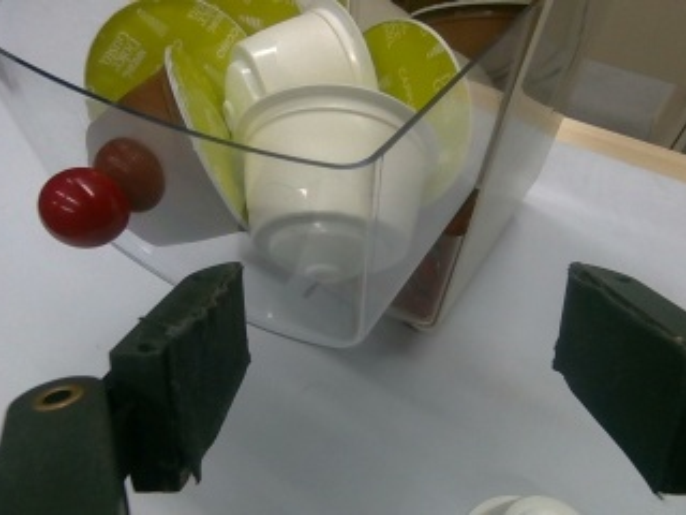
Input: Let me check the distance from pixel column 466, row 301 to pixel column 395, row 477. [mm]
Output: 104 millimeters
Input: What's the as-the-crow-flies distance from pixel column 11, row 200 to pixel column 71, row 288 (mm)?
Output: 92 millimeters
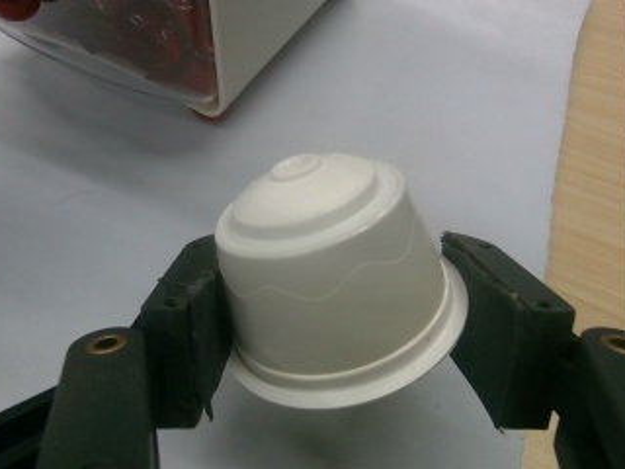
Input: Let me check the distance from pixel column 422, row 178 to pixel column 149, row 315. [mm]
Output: 131 millimeters
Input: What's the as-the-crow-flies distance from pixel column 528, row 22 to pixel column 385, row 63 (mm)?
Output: 98 millimeters
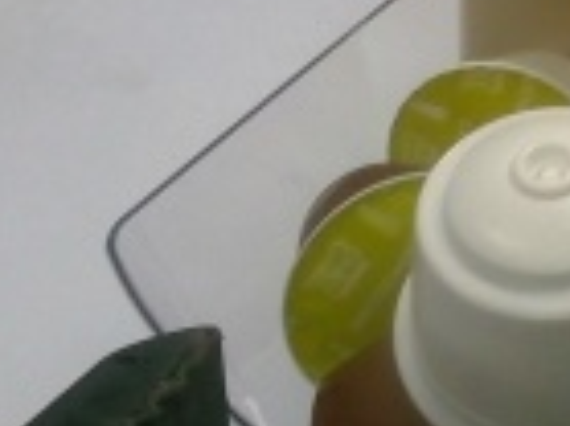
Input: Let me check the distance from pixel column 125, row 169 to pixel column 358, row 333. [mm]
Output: 258 millimeters
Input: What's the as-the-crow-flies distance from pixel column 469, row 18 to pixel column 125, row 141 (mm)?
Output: 246 millimeters
